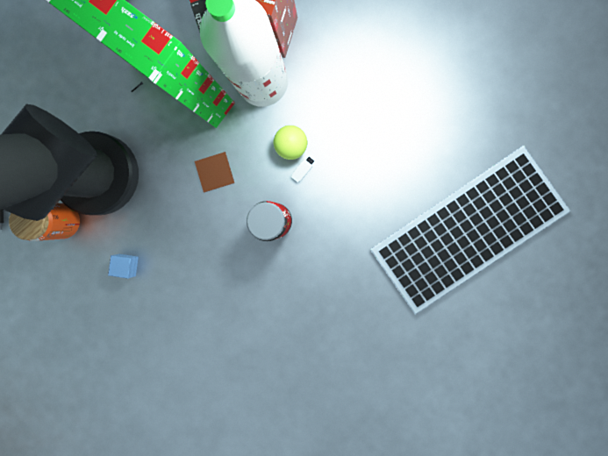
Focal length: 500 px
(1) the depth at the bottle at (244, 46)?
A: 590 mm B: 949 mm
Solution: A: 590 mm
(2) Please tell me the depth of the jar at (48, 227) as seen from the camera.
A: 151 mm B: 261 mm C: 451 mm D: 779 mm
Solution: D: 779 mm
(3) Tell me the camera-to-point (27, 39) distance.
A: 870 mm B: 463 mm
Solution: A: 870 mm
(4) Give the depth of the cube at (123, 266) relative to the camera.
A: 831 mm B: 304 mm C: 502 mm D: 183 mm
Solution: A: 831 mm
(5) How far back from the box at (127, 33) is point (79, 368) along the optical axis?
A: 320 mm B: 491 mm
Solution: A: 320 mm
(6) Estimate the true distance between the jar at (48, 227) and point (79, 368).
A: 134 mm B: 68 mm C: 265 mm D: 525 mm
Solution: C: 265 mm
